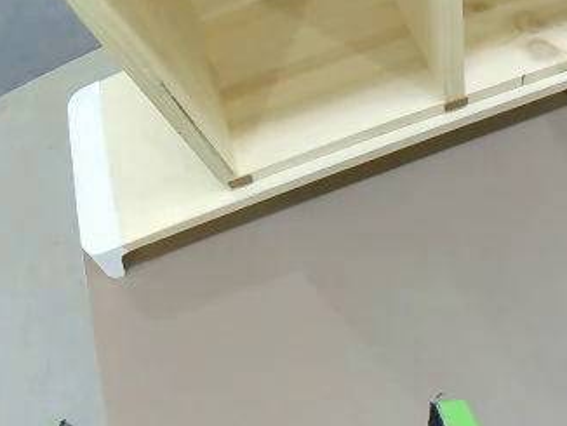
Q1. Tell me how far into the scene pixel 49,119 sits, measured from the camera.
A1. Depth: 1705 millimeters.

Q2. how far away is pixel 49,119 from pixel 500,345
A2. They're about 1534 millimeters apart.

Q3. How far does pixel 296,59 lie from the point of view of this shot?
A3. It's 550 millimeters away.

